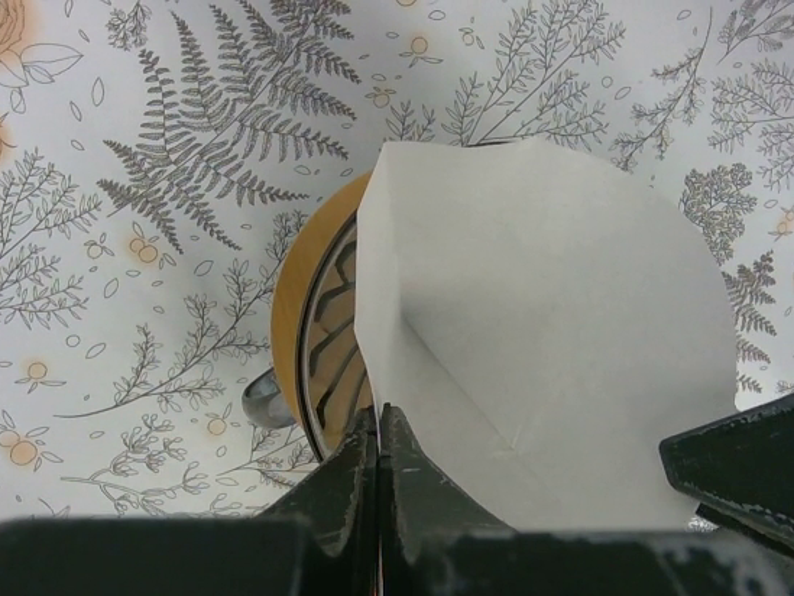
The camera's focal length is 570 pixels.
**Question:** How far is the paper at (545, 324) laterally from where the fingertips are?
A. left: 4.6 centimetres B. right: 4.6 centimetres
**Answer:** B

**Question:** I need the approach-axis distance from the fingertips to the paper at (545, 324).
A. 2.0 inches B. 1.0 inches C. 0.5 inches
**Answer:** B

